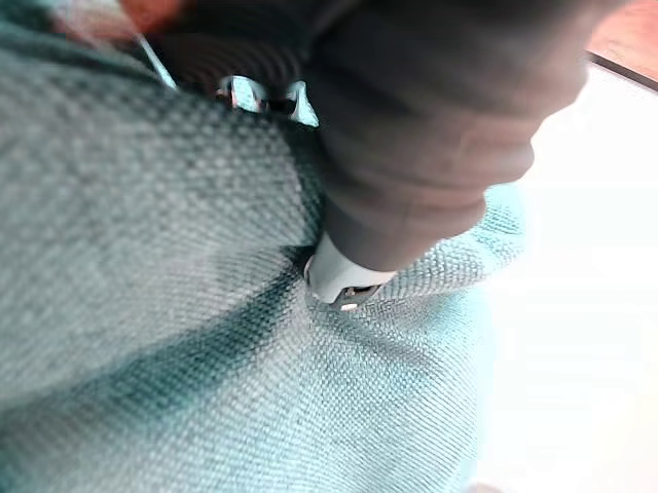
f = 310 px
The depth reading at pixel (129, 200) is 64 millimeters.
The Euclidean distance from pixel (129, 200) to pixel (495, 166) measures 76 millimeters.
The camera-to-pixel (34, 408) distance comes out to 74 millimeters.
